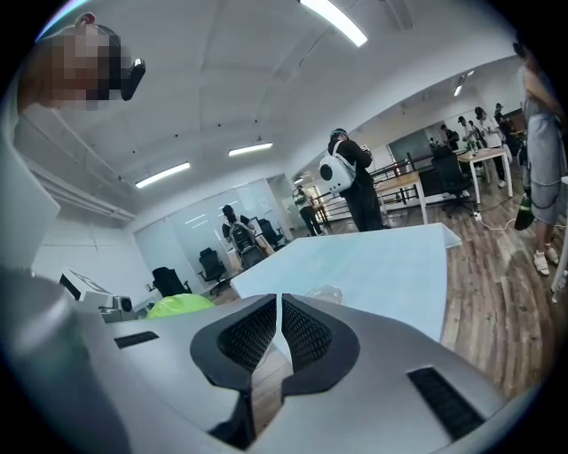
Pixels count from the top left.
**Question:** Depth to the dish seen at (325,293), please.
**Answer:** Estimated at 0.46m.

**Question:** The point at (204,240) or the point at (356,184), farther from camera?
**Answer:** the point at (204,240)

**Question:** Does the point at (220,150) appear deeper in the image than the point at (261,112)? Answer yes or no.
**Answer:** Yes

